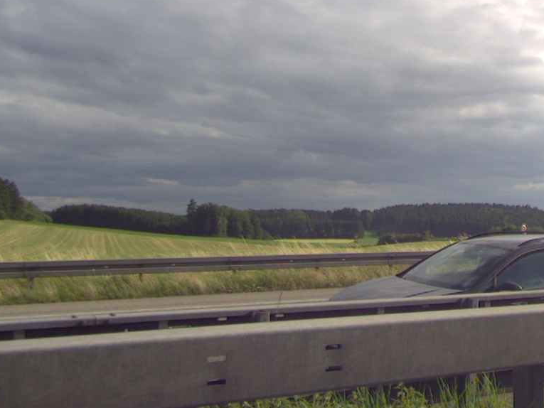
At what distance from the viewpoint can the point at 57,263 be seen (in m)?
15.2

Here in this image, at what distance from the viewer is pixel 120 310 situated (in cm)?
1180

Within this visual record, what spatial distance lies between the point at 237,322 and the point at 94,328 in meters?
1.90

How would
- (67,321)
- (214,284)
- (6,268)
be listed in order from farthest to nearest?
(214,284) → (6,268) → (67,321)

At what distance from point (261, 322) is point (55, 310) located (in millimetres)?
3608

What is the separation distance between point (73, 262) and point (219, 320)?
18.2 ft

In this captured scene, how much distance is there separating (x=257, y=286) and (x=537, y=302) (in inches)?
437

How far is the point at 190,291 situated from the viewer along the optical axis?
15058mm

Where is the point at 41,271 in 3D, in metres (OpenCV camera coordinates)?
(-4.39, 1.27, 15.03)

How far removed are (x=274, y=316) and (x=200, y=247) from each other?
6.71 m

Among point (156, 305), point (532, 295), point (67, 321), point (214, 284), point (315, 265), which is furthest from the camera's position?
point (315, 265)

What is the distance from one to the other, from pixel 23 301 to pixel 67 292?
1088 millimetres

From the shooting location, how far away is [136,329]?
10.2 metres

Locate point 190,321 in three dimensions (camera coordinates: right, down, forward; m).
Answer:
(-1.13, 1.66, 10.76)

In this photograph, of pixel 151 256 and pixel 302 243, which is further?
pixel 302 243

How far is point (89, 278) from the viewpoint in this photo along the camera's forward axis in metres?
15.2

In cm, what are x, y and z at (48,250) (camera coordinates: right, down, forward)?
(-443, 92, 1557)

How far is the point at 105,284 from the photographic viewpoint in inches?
598

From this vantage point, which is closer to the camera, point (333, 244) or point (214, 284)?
point (214, 284)

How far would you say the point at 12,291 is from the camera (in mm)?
14625

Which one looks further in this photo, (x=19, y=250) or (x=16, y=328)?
(x=19, y=250)

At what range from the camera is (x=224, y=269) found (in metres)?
16.6

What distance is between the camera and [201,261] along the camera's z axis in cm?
1601
